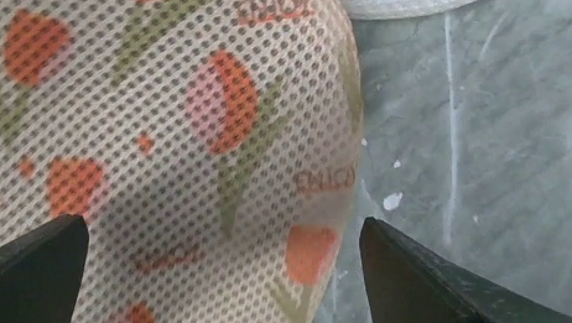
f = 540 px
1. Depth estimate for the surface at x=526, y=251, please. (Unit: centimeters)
Around 24 centimeters.
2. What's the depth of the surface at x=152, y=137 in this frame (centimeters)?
Around 16 centimeters.
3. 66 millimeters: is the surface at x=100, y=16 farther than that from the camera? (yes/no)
Yes.
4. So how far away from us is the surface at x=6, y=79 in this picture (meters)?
Around 0.14 meters.
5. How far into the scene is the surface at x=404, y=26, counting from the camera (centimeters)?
Around 20 centimeters.
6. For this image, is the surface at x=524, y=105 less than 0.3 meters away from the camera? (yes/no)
Yes.
